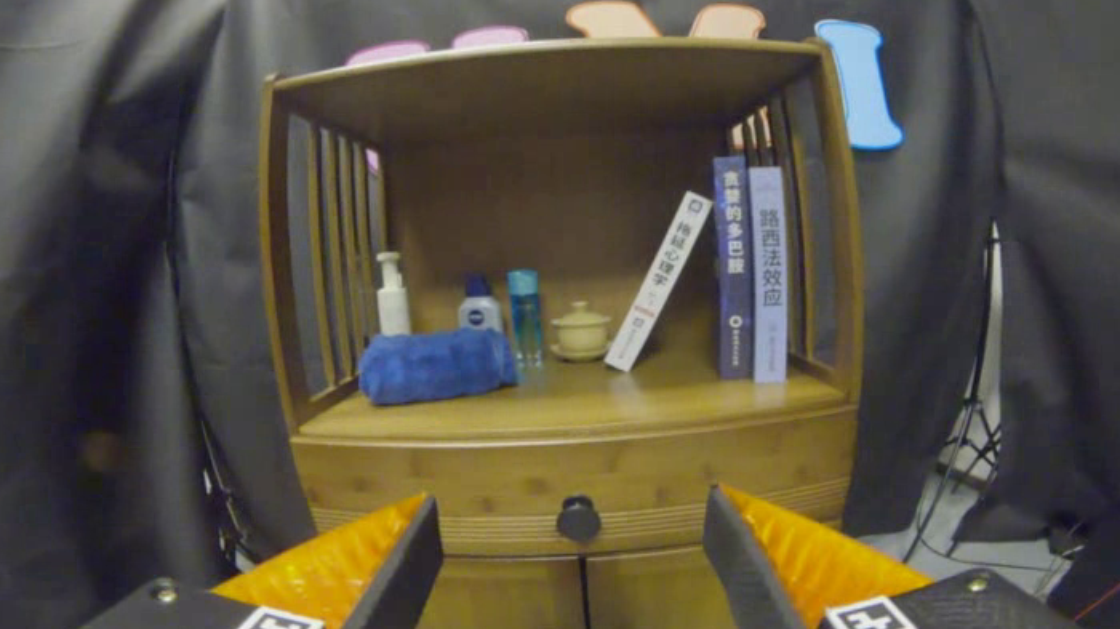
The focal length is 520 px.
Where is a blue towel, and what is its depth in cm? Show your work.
Pixel: (439, 365)
Edges: (360, 372), (513, 360)
Size in pixels = sqrt((513 - 360)^2 + (372 - 360)^2) = 153 px
Real size: about 17.0 cm
Depth = focal length * real size / size in pixels = 520 * 17.0 / 153 = 57.8 cm
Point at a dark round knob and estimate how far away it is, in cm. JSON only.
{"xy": [581, 522], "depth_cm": 41.6}
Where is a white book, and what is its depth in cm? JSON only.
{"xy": [695, 210], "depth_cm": 59.6}
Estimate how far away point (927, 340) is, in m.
0.897
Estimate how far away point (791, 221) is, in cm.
54.1
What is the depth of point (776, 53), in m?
0.432
